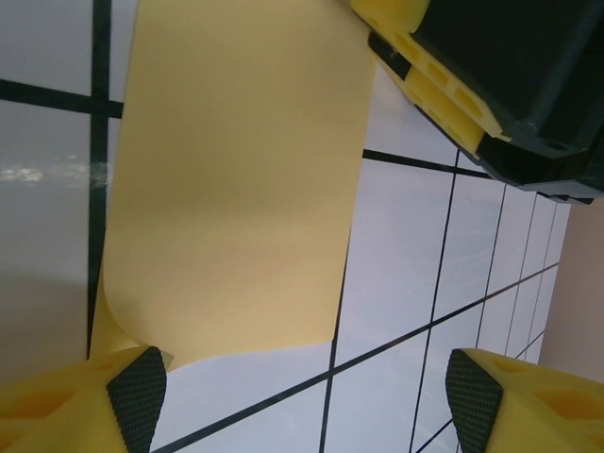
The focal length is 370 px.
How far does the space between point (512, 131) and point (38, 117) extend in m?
0.108

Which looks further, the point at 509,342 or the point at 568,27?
the point at 509,342

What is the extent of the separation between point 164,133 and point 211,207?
0.025 metres

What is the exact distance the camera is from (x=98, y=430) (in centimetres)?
6.6

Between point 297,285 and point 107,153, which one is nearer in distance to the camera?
point 107,153

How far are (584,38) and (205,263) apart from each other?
0.357 ft

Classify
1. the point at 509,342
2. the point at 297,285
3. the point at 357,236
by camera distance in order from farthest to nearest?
the point at 509,342
the point at 357,236
the point at 297,285

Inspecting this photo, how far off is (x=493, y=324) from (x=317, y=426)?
0.243 metres

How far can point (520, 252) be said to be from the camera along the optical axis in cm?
36.6

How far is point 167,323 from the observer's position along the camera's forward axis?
10.9 centimetres

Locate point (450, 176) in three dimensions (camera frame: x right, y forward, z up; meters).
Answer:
(0.090, 0.224, 0.031)

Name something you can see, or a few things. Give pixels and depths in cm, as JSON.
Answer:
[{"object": "paper", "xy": [236, 189], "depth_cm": 11.7}]

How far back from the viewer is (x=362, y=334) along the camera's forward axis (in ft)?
0.609

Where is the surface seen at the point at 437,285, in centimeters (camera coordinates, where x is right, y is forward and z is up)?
(8.8, 23.8, -3.6)

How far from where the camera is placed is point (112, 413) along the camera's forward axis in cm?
7.0

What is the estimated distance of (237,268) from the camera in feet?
0.403

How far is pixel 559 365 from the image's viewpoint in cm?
58.7

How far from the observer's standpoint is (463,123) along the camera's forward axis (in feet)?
0.467
